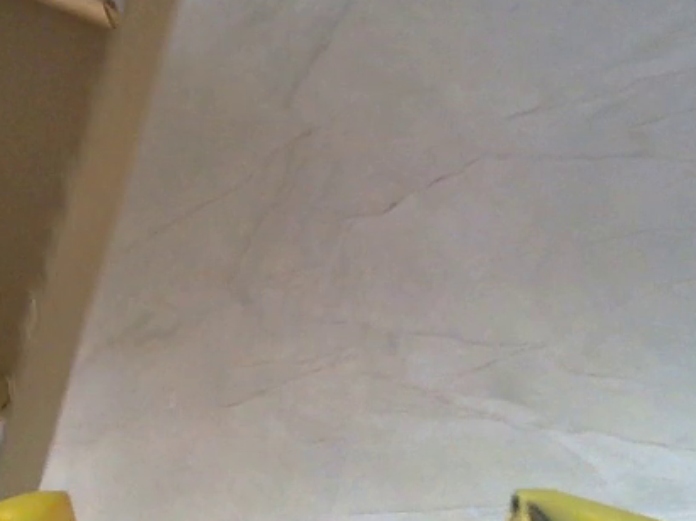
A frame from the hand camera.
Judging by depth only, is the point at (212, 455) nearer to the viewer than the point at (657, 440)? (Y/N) N
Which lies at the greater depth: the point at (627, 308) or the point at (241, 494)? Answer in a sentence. Comparing the point at (627, 308) with the point at (241, 494), the object at greater depth is the point at (241, 494).
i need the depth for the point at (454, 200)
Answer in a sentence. Along the camera's viewing axis, the point at (454, 200) is 0.302 metres out.
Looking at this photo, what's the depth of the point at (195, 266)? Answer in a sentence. Relative to the camera, the point at (195, 266) sits at a depth of 0.342 metres.
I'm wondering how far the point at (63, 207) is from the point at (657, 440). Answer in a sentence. As the crow flies, the point at (657, 440) to the point at (63, 207) is 0.300 metres.
